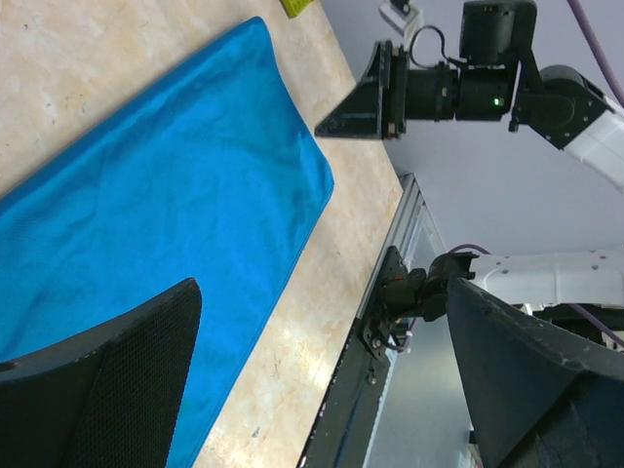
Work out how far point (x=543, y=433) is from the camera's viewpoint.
0.08 metres
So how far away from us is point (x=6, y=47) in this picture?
0.28 metres
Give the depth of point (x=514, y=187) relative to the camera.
0.81 metres
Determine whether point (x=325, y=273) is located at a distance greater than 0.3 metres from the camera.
yes
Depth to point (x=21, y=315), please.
0.27 metres
